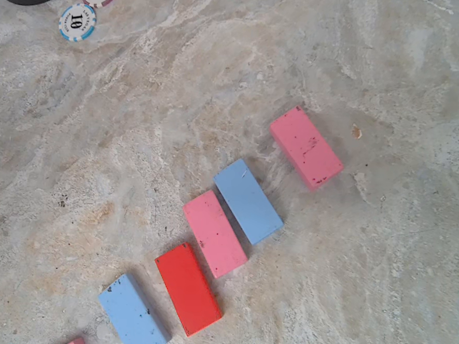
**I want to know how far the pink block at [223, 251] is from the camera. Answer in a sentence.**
The distance from the camera to the pink block at [223, 251] comes out to 10.7 inches.

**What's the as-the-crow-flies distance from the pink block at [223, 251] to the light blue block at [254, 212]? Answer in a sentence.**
The pink block at [223, 251] and the light blue block at [254, 212] are 1.5 inches apart.

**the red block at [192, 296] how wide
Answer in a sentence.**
The width across the red block at [192, 296] works out to 1.2 inches.

